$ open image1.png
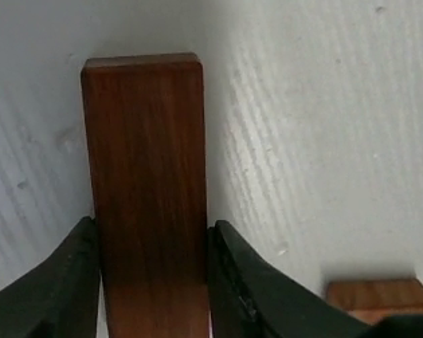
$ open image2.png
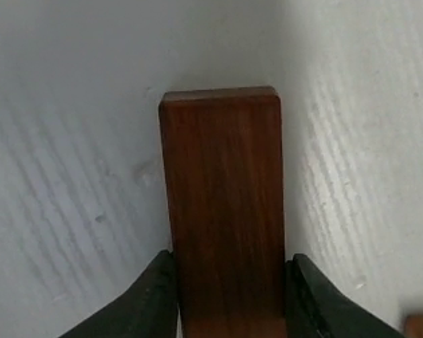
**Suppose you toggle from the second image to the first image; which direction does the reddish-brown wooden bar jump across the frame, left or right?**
left

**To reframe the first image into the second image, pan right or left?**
left

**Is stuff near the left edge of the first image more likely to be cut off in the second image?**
no

